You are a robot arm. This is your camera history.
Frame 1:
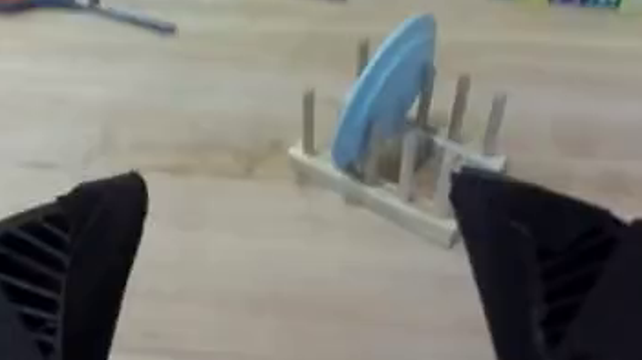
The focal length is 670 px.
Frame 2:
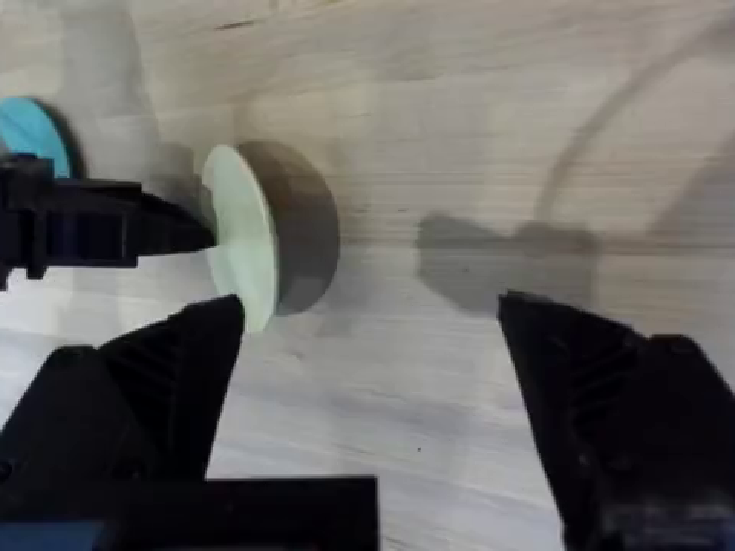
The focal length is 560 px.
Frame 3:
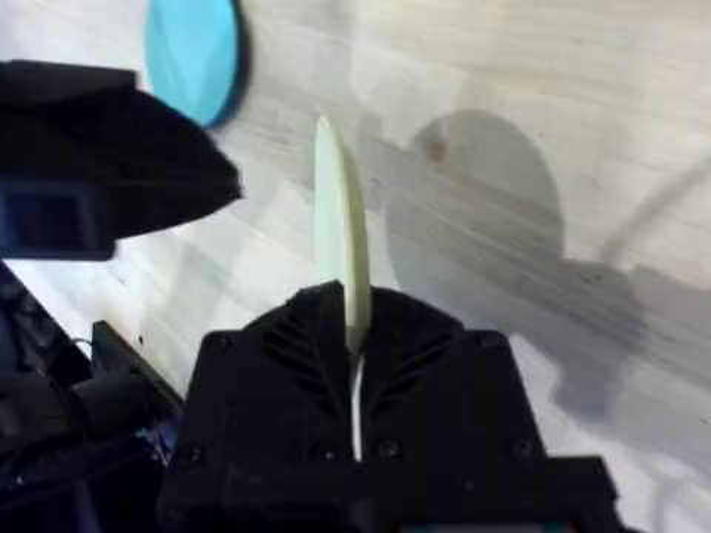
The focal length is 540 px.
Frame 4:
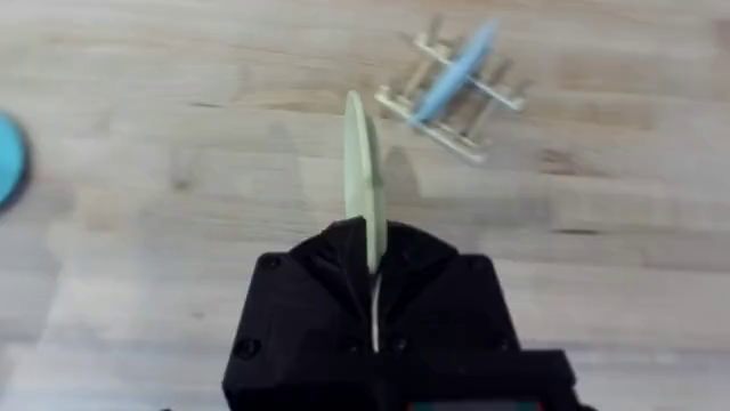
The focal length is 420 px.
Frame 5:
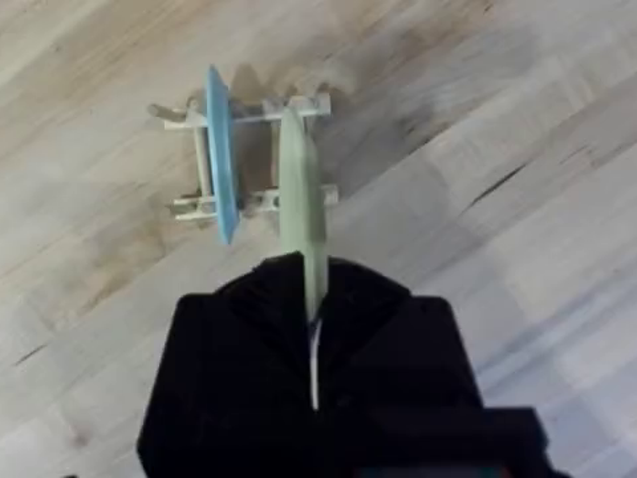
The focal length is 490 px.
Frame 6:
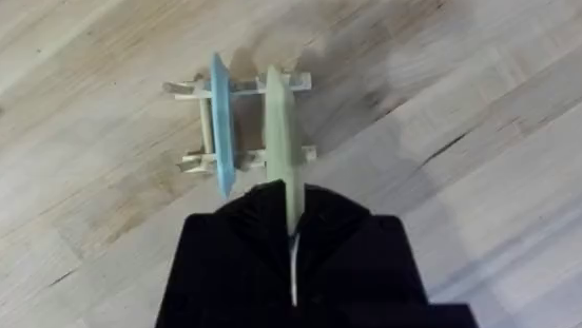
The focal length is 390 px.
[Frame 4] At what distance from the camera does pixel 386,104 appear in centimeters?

It's 41.8 centimeters away.

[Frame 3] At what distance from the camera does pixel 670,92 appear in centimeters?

I'd estimate 20.5 centimeters.

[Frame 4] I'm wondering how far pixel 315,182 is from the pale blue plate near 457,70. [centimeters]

Close to 18.2 centimeters.

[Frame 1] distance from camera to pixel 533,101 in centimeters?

Close to 52.0 centimeters.

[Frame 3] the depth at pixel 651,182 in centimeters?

21.6 centimeters or so.

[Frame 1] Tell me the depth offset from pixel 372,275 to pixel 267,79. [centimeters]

By about 12.5 centimeters.

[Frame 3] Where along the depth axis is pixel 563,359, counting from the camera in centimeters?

Somewhere near 25.3 centimeters.

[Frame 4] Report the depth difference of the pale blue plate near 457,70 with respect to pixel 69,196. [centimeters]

Just about -10.2 centimeters.

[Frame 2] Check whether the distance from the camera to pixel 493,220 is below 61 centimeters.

yes

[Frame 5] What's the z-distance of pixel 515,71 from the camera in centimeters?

The depth is 36.7 centimeters.

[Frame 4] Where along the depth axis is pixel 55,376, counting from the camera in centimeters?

Approximately 40.8 centimeters.

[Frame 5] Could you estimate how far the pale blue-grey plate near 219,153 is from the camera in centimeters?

Roughly 25.9 centimeters from the viewpoint.

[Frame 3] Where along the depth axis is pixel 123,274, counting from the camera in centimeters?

Around 52.9 centimeters.

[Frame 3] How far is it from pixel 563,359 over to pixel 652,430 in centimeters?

Roughly 4.5 centimeters in a straight line.

